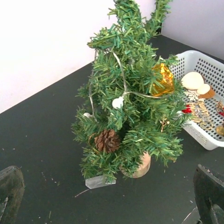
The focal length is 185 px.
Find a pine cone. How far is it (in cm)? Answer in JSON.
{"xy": [106, 140], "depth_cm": 30.6}
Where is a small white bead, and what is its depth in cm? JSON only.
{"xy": [117, 102], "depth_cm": 25.6}
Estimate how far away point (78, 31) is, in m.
0.754
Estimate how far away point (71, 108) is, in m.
0.711
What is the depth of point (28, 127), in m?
0.676
